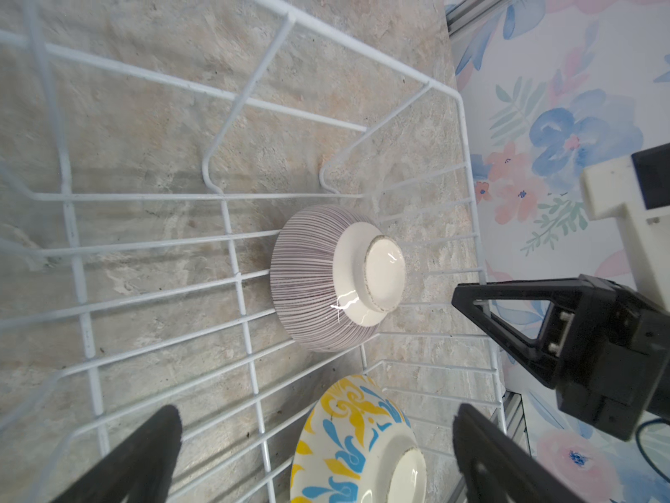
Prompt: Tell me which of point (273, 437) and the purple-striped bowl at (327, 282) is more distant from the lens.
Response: From the camera's viewpoint, the farther of point (273, 437) and the purple-striped bowl at (327, 282) is point (273, 437).

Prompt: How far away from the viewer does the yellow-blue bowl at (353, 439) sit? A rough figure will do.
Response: The yellow-blue bowl at (353, 439) sits 19 cm from the camera.

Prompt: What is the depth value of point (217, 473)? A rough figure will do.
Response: Point (217, 473) is at a depth of 18 cm.

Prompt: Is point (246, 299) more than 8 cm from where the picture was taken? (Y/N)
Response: Y

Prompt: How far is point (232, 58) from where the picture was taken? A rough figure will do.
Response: The camera depth at point (232, 58) is 22 cm.

